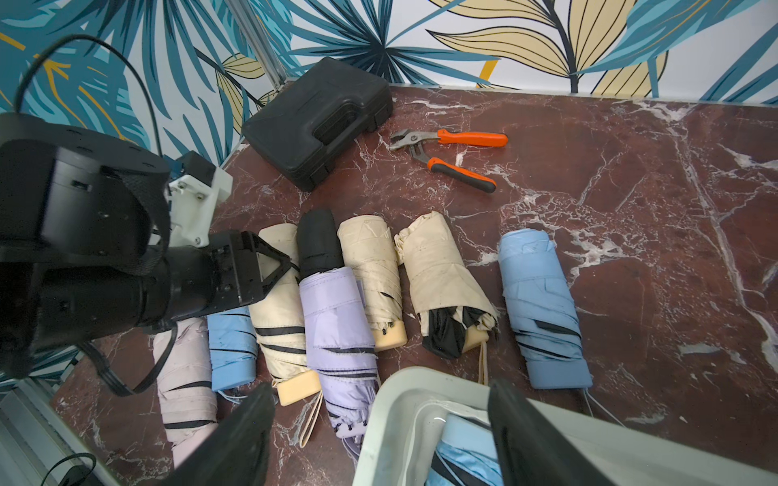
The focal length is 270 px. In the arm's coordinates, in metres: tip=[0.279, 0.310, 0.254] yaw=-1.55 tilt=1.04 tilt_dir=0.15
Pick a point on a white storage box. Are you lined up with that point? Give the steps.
White storage box: at (392, 395)
Spot straight below the gripper: (428, 415)
Offset right in the image ~ -0.015 m
Offset up in the image ~ 0.007 m
Image right, in the arm's axes = (cos(yaw), sin(yaw)) = (cos(-1.55), sin(-1.55)) = (0.021, -1.000)
Image up, in the arm's axes = (-sin(yaw), cos(yaw)) = (1.000, 0.021)
Move = offset right * image right + offset up * image up = -0.015 * (0.021, -1.000) + 0.007 * (1.000, 0.021) = (0.007, 0.015) m
Goal = tip + move = (0.279, 0.310) + (0.007, 0.015) = (0.286, 0.325) m
Distance to move = sqrt(0.007**2 + 0.015**2) = 0.017 m
Lined up (within 0.02 m)? 0.017 < 0.02, so yes
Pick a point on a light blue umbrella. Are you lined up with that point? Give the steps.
Light blue umbrella: at (467, 459)
Spot straight below the gripper: (428, 415)
Offset right in the image ~ 0.032 m
Offset up in the image ~ -0.031 m
Image right, in the arm's axes = (cos(yaw), sin(yaw)) = (cos(-1.55), sin(-1.55)) = (0.021, -1.000)
Image up, in the arm's axes = (-sin(yaw), cos(yaw)) = (1.000, 0.021)
Move = offset right * image right + offset up * image up = 0.032 * (0.021, -1.000) + (-0.031) * (1.000, 0.021) = (-0.030, -0.033) m
Goal = tip + move = (0.279, 0.310) + (-0.030, -0.033) = (0.249, 0.277) m
Distance to move = sqrt((-0.030)**2 + (-0.033)**2) = 0.045 m
Lined up (within 0.02 m)? 0.045 >= 0.02, so no
